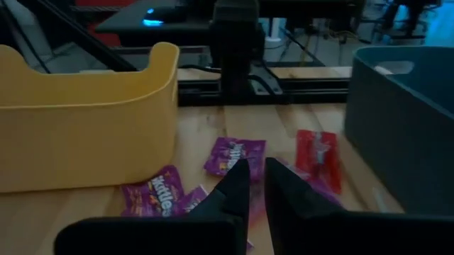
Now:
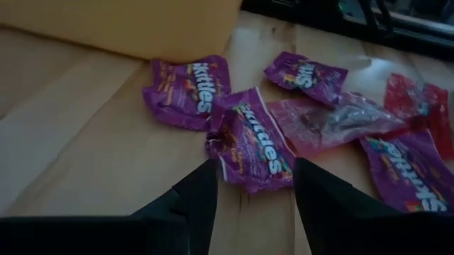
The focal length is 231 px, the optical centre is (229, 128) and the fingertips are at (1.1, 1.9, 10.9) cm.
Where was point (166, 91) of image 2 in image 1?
[137, 213]
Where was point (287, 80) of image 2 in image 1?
[222, 168]
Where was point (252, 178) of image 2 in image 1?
out of view
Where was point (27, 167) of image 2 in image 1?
out of view
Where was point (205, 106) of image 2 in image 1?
[167, 212]
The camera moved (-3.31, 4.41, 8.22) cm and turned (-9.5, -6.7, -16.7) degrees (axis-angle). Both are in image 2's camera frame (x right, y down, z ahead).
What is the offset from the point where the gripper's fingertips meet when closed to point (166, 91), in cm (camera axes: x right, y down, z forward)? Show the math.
Same point in image 1: (137, 213)
Lens distortion: small
Corrected for the turn = (137, 213) rotated by (9.5, 6.7, 16.7) degrees = (156, 146)
Shift in y = 146 - 91 = 55 px
Pixels from centre = 146 - 128 = 18 px
Depth = (focal length * move down - pixels from centre * move ahead) / shift = (231 * 4.41 - 18 * 8.22) / 55 = (1018.71 - 147.96) / 55 = 870.75 / 55 = 15.8 cm
Right of the camera = (x - centre x) * depth / focal length = (166 - 229) * 15.8 / 231 = -4.3 cm
Down from the camera = (y - centre y) * depth / focal length = (91 - 128) * 15.8 / 231 = -2.5 cm
From the fingertips = (right, down, depth) - fingertips = (-4.3, -2.5, 15.8) - (1.1, 1.9, 10.9) = (-5.4, -4.4, 4.9) cm
Between the fingers? no
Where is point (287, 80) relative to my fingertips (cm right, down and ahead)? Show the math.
Same point in image 1: (222, 168)
Lens distortion: small
Corrected for the turn = (222, 168) rotated by (9.5, 6.7, 16.7) degrees = (243, 130)
Shift in y = 130 - 80 = 50 px
Pixels from centre = 130 - 128 = 2 px
Depth = (focal length * move down - pixels from centre * move ahead) / shift = (231 * 4.41 - 2 * 8.22) / 50 = (1018.71 - 16.44) / 50 = 1002.27 / 50 = 20.0 cm
Right of the camera = (x - centre x) * depth / focal length = (287 - 229) * 20.0 / 231 = 5.0 cm
Down from the camera = (y - centre y) * depth / focal length = (80 - 128) * 20.0 / 231 = -4.2 cm
From the fingertips = (right, down, depth) - fingertips = (5.0, -4.2, 20.0) - (1.1, 1.9, 10.9) = (3.9, -6.1, 9.1) cm
Between the fingers? no
